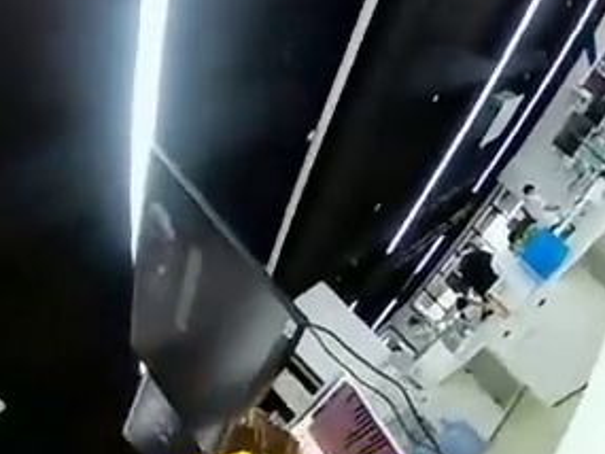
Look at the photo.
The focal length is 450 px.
The surface at x=20, y=155 is how far from the camera?
=> 179 cm
How far from the surface at x=64, y=26 is the surface at x=525, y=37?
=> 446 cm
Tell me the distance from the viewpoint to the surface at x=1, y=168.
=> 175 cm
Could you check if the surface at x=107, y=253 is closer to the camera than 600 cm? (yes/no)
=> Yes
Estimate the distance between the camera and the surface at x=20, y=215.
=> 198 cm
